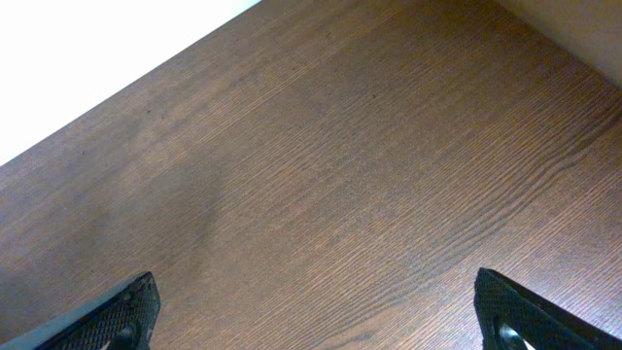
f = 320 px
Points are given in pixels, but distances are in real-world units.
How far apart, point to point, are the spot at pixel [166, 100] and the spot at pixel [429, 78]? approximately 32.9 centimetres
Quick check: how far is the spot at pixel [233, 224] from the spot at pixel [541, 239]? approximately 30.3 centimetres
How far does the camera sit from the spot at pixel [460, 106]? approximately 35.4 centimetres
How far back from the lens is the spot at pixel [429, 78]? approximately 37.2 centimetres
